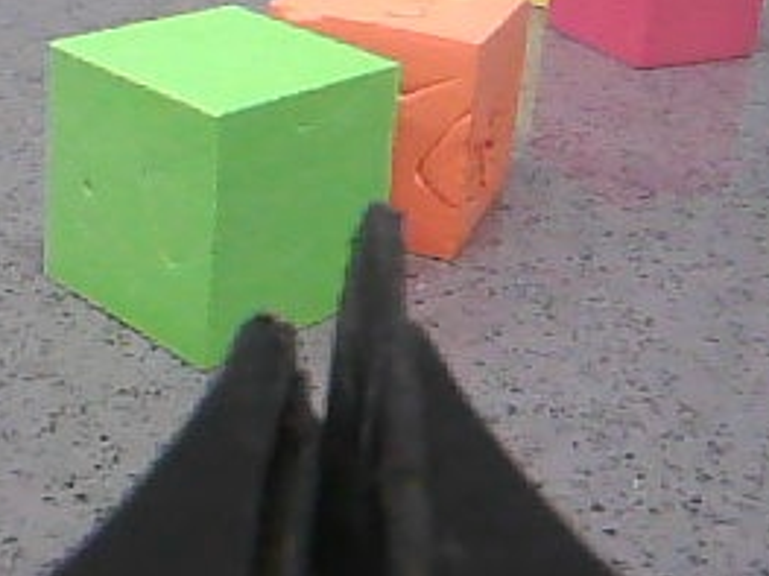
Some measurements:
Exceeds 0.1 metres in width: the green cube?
No

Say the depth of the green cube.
Approx. 0.303 metres

